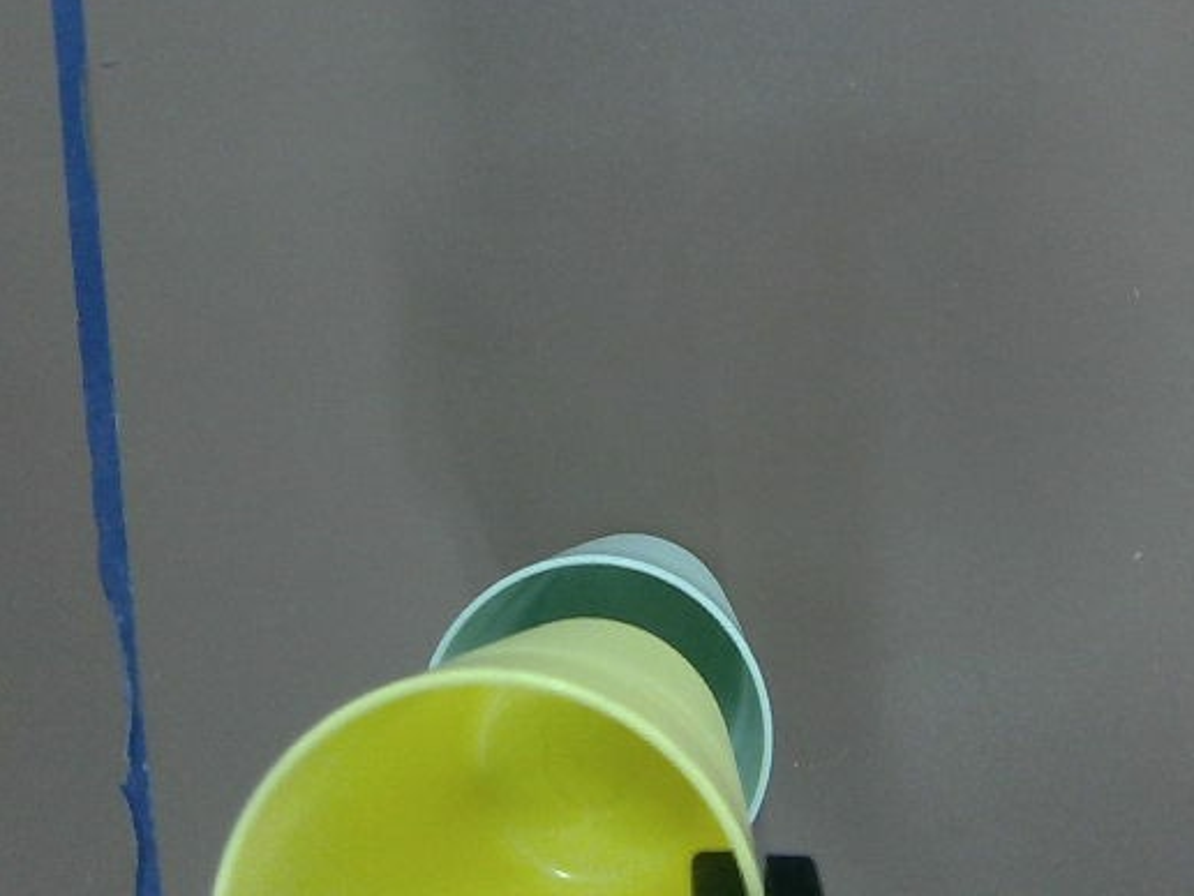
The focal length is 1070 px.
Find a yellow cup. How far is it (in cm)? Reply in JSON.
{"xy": [557, 763], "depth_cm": 21.4}
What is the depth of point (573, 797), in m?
0.216
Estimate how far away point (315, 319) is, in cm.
32.0
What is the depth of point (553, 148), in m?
0.315
